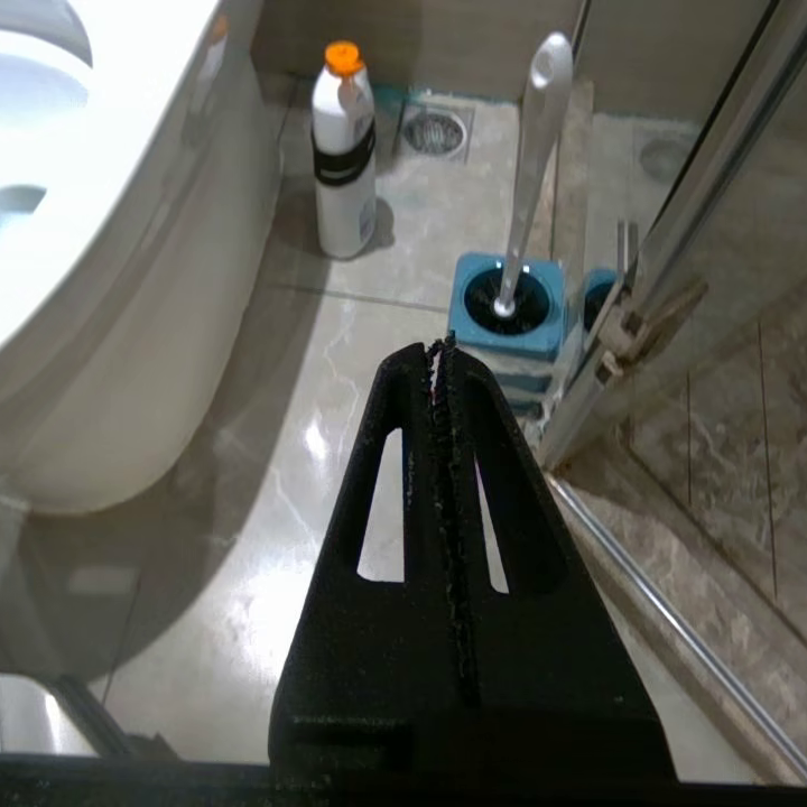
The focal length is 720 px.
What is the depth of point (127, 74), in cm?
46.8
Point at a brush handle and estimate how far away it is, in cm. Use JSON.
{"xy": [548, 76], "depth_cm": 42.5}
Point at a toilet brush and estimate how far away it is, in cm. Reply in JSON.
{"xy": [508, 293], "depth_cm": 64.8}
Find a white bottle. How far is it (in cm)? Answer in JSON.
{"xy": [343, 108], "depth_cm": 69.7}
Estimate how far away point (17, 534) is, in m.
0.77
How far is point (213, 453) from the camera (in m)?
0.79
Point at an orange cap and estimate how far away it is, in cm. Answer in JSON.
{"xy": [343, 57], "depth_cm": 66.5}
